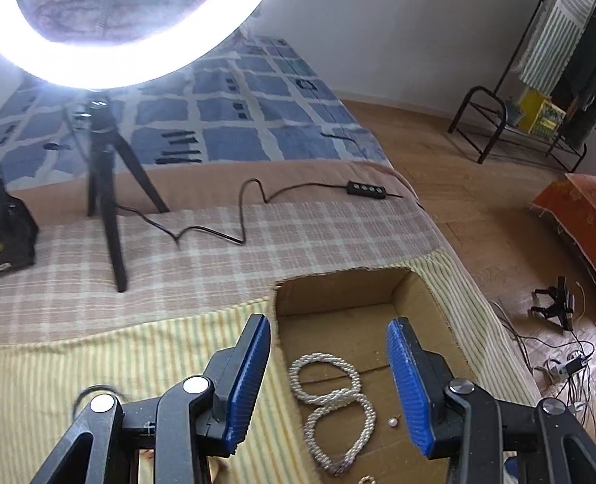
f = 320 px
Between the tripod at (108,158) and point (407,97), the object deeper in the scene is point (407,97).
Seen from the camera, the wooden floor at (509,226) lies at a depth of 47.3 in.
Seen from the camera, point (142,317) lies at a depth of 11.9 in.
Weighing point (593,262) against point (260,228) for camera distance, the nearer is point (260,228).
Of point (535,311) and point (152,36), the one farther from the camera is point (535,311).
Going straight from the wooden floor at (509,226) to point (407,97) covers 39.9 in.
